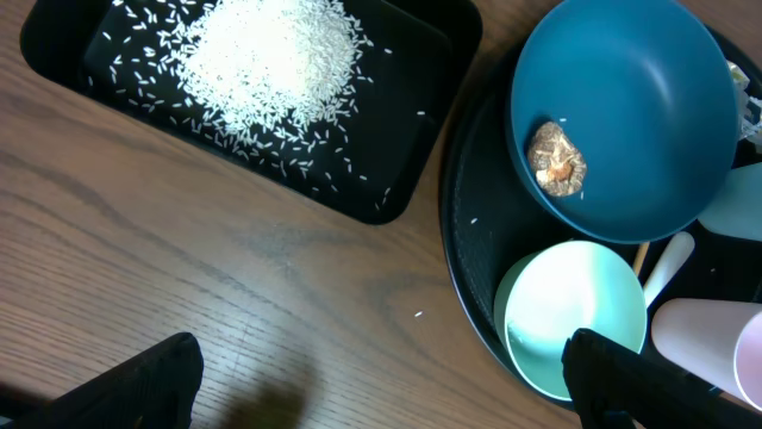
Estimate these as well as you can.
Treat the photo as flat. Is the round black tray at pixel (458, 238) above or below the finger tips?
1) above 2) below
1) above

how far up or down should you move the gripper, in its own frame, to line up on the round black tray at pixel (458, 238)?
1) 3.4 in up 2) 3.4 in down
2) 3.4 in down

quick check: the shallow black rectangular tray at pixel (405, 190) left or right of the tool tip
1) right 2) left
1) right

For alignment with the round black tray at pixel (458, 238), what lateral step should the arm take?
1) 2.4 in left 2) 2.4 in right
2) 2.4 in right

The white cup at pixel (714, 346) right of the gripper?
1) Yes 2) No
1) Yes

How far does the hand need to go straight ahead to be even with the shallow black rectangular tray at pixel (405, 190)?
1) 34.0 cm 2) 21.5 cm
2) 21.5 cm

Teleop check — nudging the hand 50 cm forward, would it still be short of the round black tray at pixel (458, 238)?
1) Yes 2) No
2) No

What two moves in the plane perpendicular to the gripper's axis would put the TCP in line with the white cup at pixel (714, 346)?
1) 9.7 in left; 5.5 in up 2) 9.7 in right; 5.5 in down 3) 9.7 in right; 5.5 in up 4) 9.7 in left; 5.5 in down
2) 9.7 in right; 5.5 in down

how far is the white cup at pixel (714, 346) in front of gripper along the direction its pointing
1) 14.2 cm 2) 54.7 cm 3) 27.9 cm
1) 14.2 cm

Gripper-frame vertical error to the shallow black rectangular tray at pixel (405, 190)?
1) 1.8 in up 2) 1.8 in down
2) 1.8 in down

